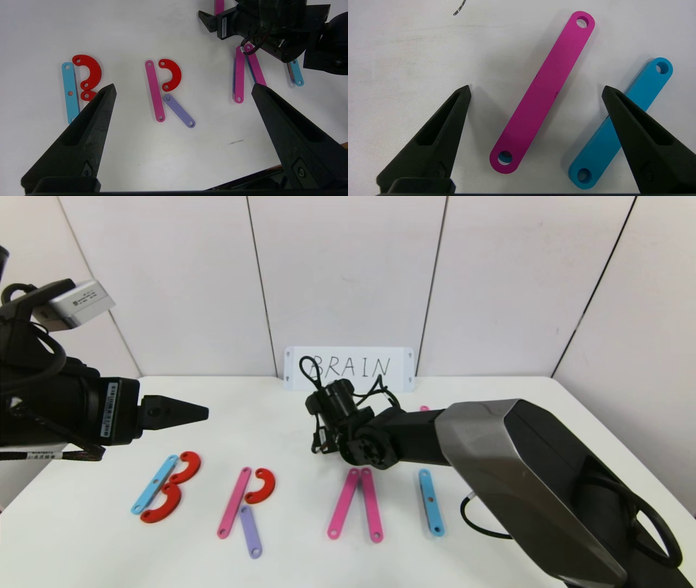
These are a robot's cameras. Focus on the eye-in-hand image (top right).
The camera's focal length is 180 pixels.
For my lab report, what is the width of the loose pink strip near (542, 93)? Report lengths in mm.
=> 20
If you measured straight from the loose pink strip near (542, 93) to the loose blue strip near (604, 142) with a ruler, what would you get? Report lengths in mm.
=> 55
Compute the real length of the loose pink strip near (542, 93). Report lengths in mm.
=> 131
